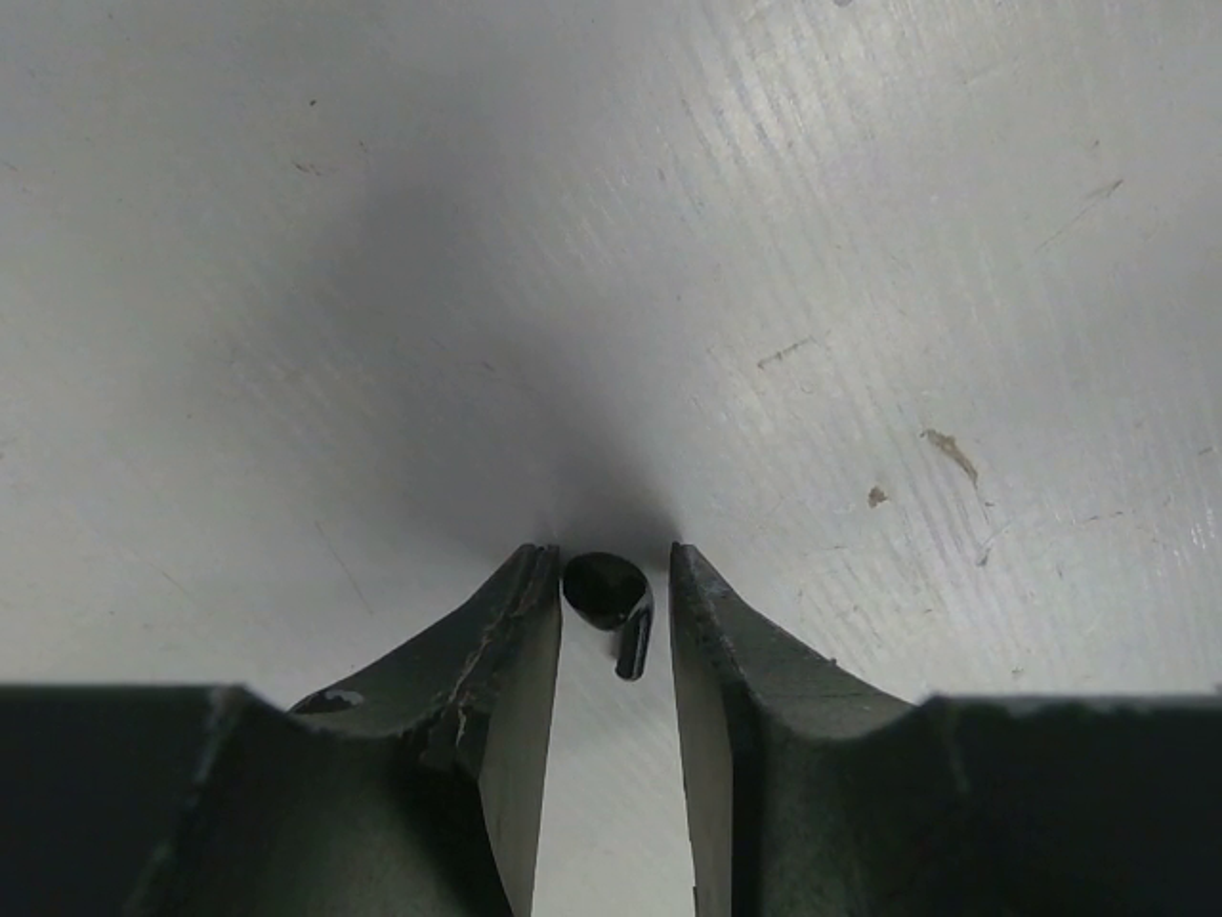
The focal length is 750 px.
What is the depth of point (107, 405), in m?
0.13
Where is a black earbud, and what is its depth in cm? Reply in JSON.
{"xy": [604, 587], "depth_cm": 14.9}
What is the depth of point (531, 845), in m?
0.11
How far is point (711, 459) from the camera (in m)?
0.14
